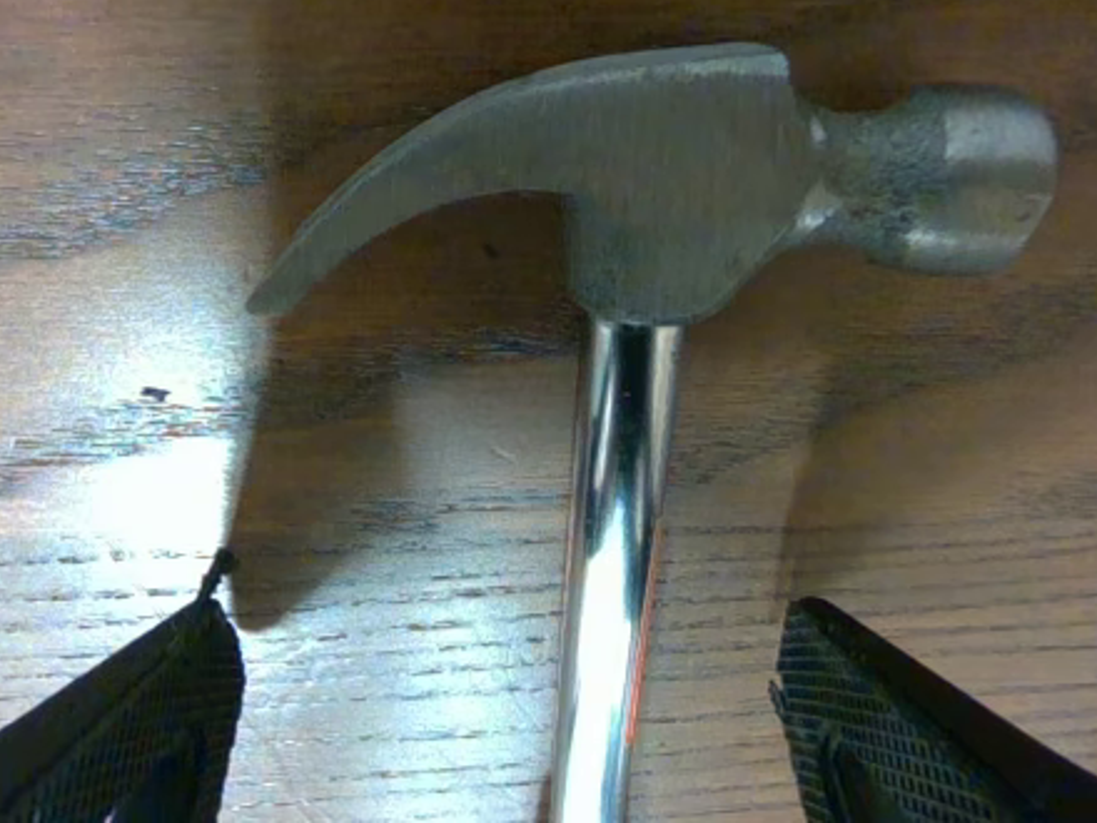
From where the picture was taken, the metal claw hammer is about 7 centimeters away.
